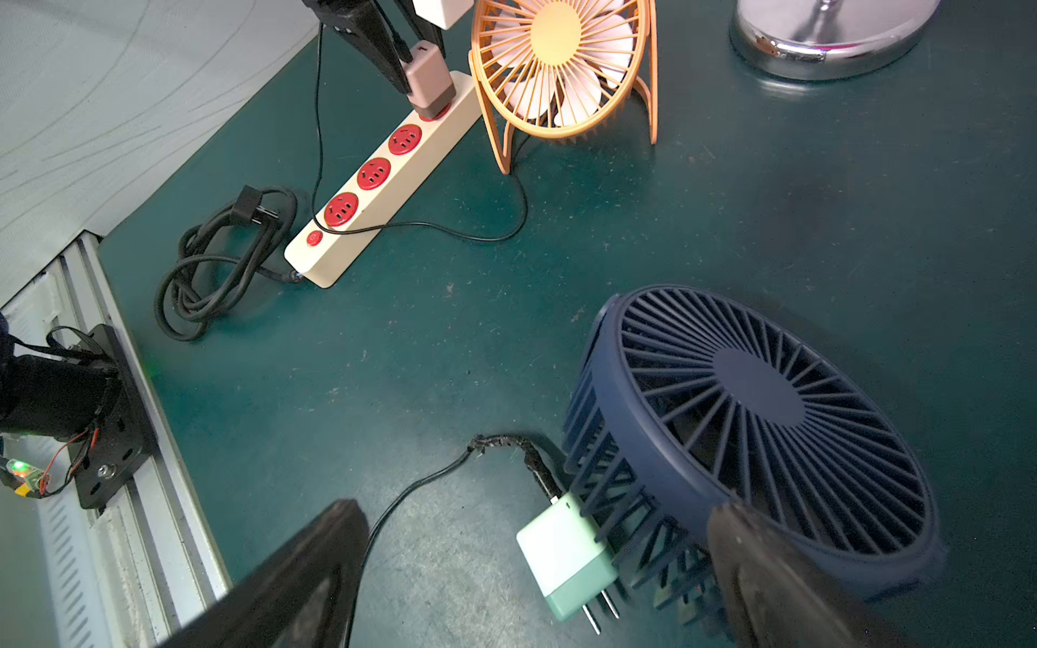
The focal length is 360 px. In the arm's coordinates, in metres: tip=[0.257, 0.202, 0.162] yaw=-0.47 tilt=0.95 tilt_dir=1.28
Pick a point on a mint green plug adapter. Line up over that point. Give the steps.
Mint green plug adapter: at (570, 561)
Where the gripper would land: (582, 519)
Error right in the image ≈ -0.008 m
Error up in the image ≈ -0.019 m
Image right, in the arm's axes = (cos(yaw), sin(yaw)) = (cos(-0.47), sin(-0.47)) = (0.892, -0.453)
Image up, in the arm's axes = (-sin(yaw), cos(yaw)) = (0.453, 0.892)
Move = error right × image right + error up × image up = -0.008 × (0.892, -0.453) + (-0.019) × (0.453, 0.892) = (-0.016, -0.013) m
Goal = tip + move = (0.257, 0.202) + (-0.016, -0.013) = (0.241, 0.189) m
Length of the move = √((-0.016)² + (-0.013)²) = 0.021 m
Already lined up (within 0.02 m)? 0.021 ≥ 0.02, so no
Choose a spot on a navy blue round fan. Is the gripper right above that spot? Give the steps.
Navy blue round fan: at (714, 412)
Where the gripper would land: (582, 519)
Error right in the image ≈ 0.061 m
Error up in the image ≈ 0.037 m
Image right, in the arm's axes = (cos(yaw), sin(yaw)) = (cos(-0.47), sin(-0.47)) = (0.892, -0.453)
Image up, in the arm's axes = (-sin(yaw), cos(yaw)) = (0.453, 0.892)
Move = error right × image right + error up × image up = 0.061 × (0.892, -0.453) + 0.037 × (0.453, 0.892) = (0.071, 0.005) m
Goal = tip + move = (0.257, 0.202) + (0.071, 0.005) = (0.328, 0.207) m
Length of the move = √(0.071² + 0.005²) = 0.071 m
Lined up (within 0.02 m)? 0.071 ≥ 0.02, so no
